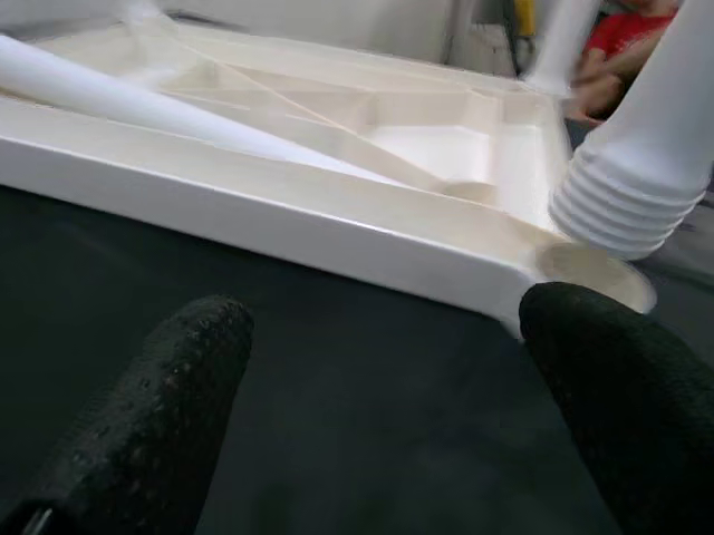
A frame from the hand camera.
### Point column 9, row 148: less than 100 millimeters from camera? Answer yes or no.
no

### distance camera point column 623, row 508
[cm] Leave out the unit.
6.8

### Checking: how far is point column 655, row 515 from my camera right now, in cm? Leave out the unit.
6.2

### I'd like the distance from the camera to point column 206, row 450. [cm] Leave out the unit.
7.4

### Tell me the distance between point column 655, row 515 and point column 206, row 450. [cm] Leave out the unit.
6.7

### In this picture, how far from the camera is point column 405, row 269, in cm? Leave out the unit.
21.7

